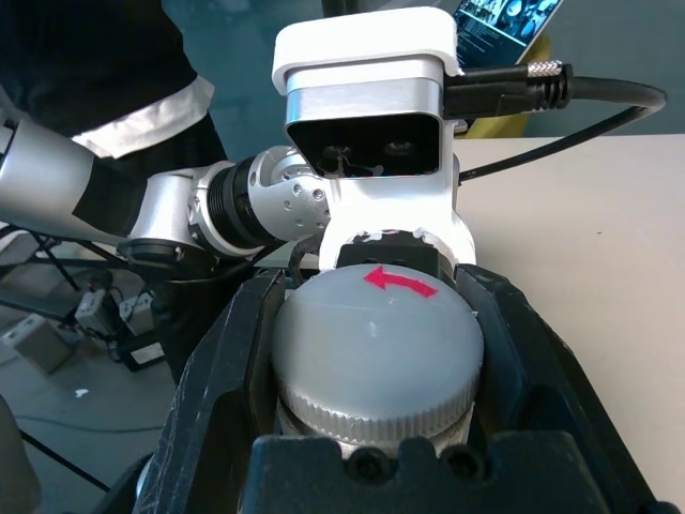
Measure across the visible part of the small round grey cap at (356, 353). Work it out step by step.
Actual size ≈ 4.8 cm
Edges: (273, 348), (481, 361)
Apparent size = √((481 − 273)² + (361 − 348)²) = 208 px
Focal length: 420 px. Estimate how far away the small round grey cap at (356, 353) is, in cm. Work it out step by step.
Depth = focal length × actual size ÷ apparent size = 420 × 4.8 ÷ 208 = 9.7 cm
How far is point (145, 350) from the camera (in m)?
1.42
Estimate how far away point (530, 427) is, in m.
0.08
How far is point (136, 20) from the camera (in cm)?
73.8
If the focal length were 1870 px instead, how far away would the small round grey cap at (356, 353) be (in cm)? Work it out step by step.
Depth = focal length × actual size ÷ apparent size = 1870 × 4.8 ÷ 208 = 43.2 cm
